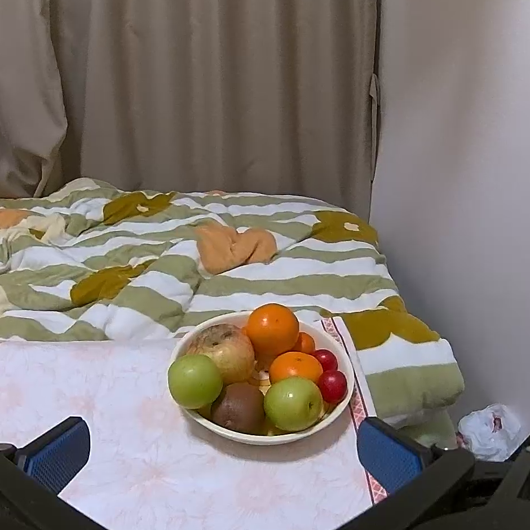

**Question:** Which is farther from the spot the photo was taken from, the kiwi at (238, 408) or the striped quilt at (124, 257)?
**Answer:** the striped quilt

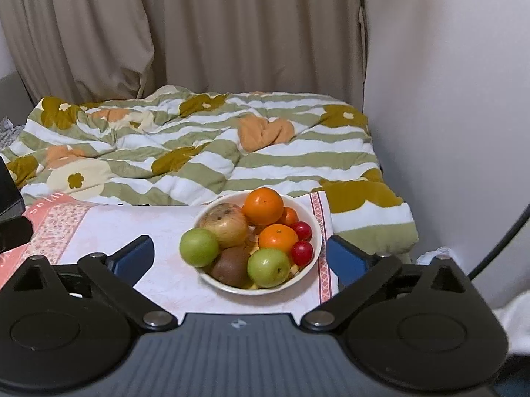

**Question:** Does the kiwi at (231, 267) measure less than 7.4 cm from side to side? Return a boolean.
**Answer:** true

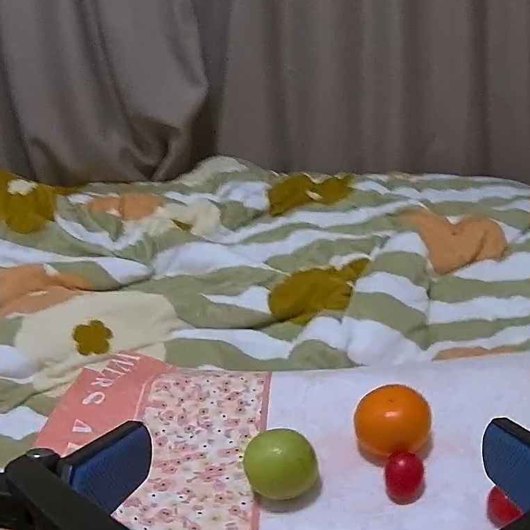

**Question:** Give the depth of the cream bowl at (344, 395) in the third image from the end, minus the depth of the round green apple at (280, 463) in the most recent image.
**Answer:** 7.2 cm

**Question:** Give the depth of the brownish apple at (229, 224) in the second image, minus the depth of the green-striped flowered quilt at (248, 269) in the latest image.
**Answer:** -57.7 cm

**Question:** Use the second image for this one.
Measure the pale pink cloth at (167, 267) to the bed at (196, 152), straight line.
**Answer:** 59.0 cm

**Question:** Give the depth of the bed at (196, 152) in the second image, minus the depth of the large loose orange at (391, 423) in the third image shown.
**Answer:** 58.3 cm

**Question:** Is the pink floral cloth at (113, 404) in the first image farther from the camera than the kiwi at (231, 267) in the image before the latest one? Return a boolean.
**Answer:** true

